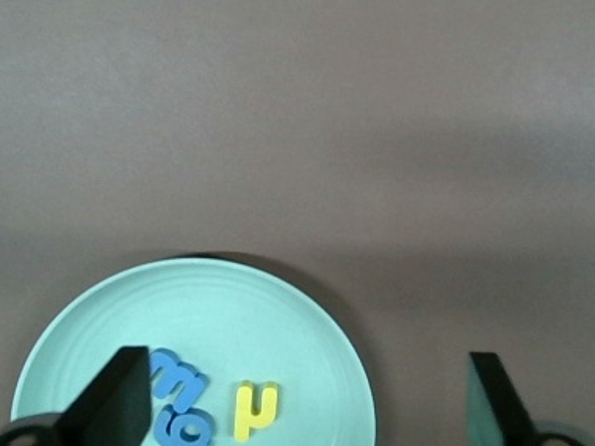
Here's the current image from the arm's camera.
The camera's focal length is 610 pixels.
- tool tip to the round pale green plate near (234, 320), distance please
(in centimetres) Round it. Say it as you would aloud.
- twenty centimetres
